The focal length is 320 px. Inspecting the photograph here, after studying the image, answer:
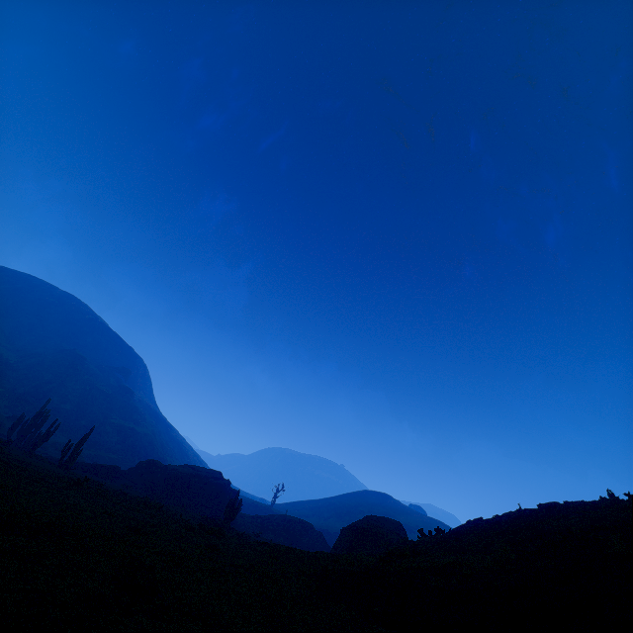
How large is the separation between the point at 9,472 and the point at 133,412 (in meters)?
76.6

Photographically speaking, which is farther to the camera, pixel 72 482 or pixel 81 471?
pixel 81 471

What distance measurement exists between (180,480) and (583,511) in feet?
123

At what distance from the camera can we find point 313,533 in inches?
1780

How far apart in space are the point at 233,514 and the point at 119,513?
56.3ft

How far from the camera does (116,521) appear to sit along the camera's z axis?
9.88 meters

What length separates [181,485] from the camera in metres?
36.2

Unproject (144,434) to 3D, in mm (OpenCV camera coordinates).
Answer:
(-39410, 27144, 72688)

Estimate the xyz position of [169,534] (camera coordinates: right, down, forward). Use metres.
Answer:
(-5.00, 7.43, 10.78)

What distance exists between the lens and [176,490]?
3588 centimetres

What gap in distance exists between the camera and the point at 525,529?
10.7 m

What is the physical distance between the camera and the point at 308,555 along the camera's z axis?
11.6 meters

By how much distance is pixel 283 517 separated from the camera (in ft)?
153

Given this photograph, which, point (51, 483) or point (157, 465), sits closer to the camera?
point (51, 483)

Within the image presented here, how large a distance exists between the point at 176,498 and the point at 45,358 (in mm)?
64145

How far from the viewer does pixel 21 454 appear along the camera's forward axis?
86.0ft

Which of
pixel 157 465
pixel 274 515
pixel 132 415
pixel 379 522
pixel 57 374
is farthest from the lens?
pixel 132 415

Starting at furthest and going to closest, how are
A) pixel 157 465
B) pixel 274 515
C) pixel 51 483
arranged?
pixel 274 515, pixel 157 465, pixel 51 483

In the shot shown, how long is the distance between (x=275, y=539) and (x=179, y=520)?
28584 mm

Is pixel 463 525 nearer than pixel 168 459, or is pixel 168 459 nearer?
pixel 463 525

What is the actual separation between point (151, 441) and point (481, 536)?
78605mm

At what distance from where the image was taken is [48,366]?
72.5 metres

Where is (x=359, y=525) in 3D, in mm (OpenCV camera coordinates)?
(3205, 15584, 23578)
